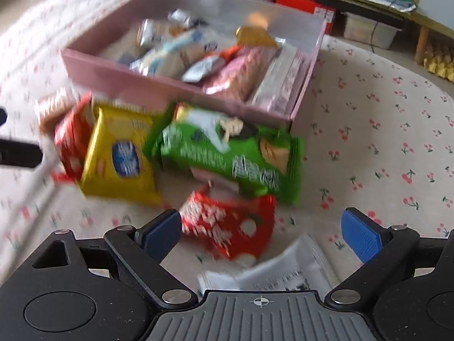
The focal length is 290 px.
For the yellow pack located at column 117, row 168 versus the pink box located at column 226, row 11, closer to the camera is the yellow pack.
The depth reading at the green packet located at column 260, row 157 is 0.196 metres.
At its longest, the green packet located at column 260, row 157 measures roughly 0.121 metres.
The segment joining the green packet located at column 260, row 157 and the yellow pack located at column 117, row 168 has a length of 0.103 metres.
